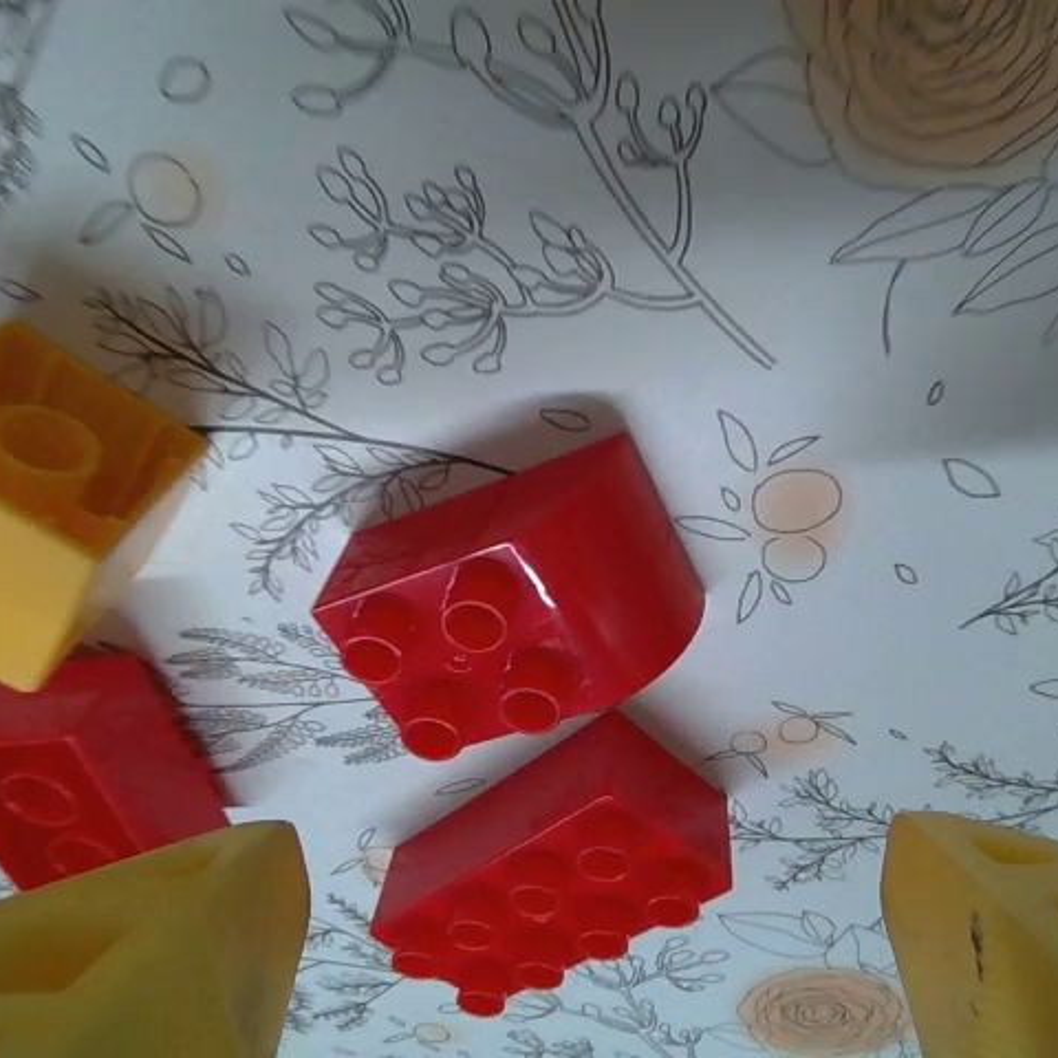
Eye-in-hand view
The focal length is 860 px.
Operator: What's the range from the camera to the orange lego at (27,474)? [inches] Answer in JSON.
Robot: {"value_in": 4}
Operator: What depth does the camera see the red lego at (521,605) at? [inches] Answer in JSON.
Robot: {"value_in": 5}
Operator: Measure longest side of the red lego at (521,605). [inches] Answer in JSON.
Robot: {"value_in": 2}
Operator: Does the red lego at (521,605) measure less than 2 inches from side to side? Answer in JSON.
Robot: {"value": true}
